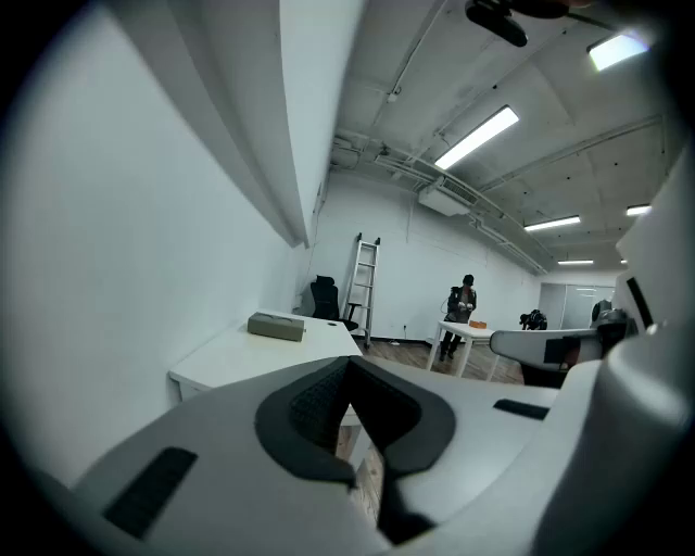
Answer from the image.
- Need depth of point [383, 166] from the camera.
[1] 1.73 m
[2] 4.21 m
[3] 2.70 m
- 3
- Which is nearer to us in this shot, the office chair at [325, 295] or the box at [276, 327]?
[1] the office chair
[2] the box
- 2
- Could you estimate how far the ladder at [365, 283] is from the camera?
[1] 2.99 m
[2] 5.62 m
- 1
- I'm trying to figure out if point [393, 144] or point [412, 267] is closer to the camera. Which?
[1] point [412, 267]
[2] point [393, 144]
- 2
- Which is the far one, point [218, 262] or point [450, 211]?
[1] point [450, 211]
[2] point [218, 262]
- 1
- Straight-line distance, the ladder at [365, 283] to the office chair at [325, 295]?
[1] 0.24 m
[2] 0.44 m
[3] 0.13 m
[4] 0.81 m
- 4
